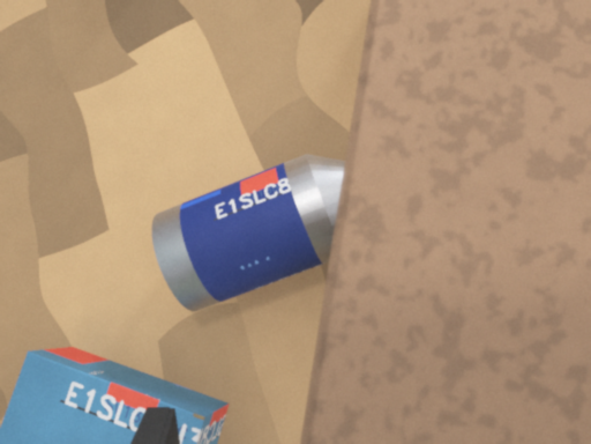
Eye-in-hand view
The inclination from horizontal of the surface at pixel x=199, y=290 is 52 degrees.
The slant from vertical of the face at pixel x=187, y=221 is 67 degrees.
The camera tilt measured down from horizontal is 75 degrees.
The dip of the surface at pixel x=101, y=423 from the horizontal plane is 0 degrees.
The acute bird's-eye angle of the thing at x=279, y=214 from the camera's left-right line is 19 degrees.
